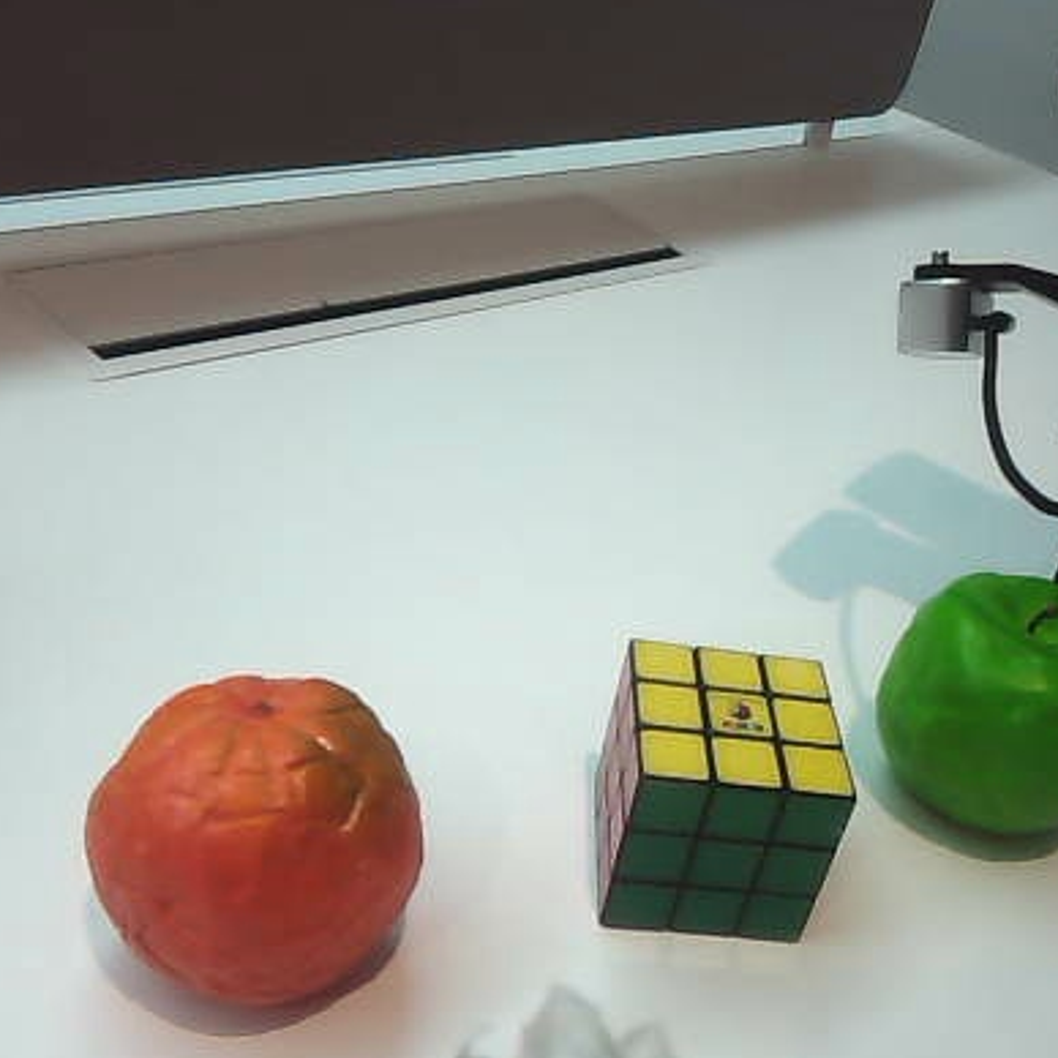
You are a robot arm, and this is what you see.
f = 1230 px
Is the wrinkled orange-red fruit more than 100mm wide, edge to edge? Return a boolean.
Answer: false
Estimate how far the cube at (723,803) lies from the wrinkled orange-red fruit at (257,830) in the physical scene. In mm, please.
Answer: about 114mm
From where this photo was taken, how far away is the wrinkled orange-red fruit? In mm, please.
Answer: about 260mm
